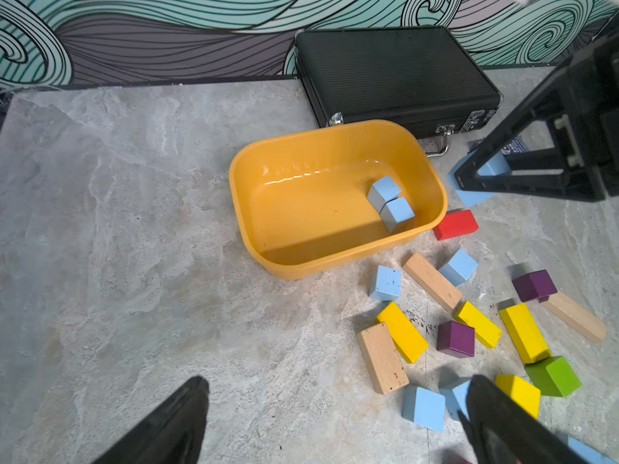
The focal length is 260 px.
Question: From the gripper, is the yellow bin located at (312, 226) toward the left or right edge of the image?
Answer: left

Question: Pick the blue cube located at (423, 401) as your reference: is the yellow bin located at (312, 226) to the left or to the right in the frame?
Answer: left

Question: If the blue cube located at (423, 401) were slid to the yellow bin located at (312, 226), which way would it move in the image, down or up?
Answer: up

